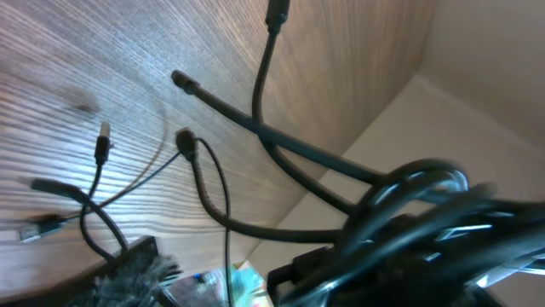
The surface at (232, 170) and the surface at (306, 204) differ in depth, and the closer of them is the surface at (232, 170).
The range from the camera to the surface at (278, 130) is 44.4 centimetres.
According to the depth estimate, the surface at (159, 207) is 35.7 centimetres from the camera.
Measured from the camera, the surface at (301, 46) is 34.3 centimetres away.
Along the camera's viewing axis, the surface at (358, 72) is 51.9 centimetres out.
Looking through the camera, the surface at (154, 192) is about 32.9 centimetres away.
